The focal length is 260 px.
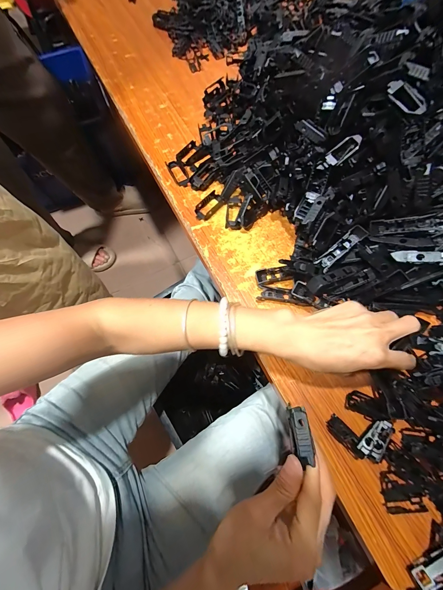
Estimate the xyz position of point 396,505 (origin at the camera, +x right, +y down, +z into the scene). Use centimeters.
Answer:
(17.8, 21.4, 26.2)

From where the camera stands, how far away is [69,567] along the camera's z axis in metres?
0.259

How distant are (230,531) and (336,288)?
26.5 cm

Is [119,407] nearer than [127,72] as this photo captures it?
Yes

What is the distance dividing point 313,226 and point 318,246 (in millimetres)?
27

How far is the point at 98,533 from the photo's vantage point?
0.943 feet

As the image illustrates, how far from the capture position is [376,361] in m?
0.231

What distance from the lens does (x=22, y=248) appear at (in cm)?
45.0

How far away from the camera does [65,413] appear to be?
39.1cm

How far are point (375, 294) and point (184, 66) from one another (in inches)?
20.99

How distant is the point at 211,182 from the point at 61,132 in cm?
58.9

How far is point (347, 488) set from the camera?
0.271 metres

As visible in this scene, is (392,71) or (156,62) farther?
(156,62)

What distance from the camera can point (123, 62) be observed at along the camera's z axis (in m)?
0.490

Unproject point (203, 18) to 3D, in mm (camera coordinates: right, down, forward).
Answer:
(-34, -529, 494)

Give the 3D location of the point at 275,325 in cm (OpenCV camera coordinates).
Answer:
(5.4, 3.0, 25.9)

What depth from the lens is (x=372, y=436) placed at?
26.4 centimetres

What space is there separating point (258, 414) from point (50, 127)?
2.817ft

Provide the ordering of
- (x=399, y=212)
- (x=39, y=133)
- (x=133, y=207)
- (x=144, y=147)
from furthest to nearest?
1. (x=133, y=207)
2. (x=39, y=133)
3. (x=144, y=147)
4. (x=399, y=212)

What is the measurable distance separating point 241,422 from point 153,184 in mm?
950

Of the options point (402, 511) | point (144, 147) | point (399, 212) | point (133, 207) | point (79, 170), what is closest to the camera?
point (402, 511)

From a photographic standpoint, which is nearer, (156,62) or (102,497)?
(102,497)

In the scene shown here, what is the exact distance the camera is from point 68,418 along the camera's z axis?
0.387 meters
